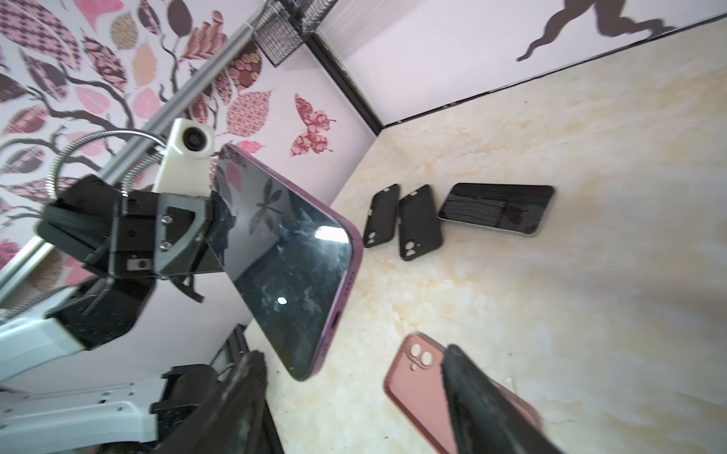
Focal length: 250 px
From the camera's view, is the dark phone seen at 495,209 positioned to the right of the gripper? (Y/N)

Y

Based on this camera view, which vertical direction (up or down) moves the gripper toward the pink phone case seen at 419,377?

Down

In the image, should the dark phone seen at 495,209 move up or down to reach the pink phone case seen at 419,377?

Down

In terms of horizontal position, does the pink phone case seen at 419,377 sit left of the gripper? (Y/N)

N

